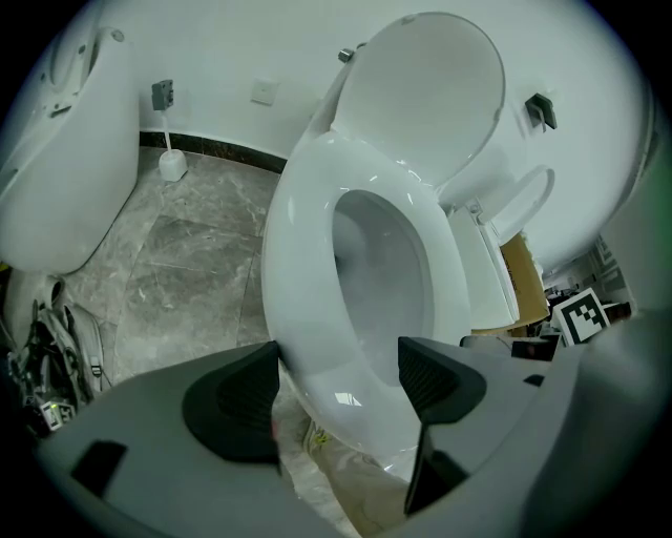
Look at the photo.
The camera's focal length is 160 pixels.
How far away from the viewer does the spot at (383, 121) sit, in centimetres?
25.3 centimetres.
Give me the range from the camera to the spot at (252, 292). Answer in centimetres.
46.4 centimetres.
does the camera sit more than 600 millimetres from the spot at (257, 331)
No.
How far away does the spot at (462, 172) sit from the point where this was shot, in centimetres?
31.7 centimetres.
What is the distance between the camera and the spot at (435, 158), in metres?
0.302 metres.
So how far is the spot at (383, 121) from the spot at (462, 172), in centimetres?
24.6 centimetres.
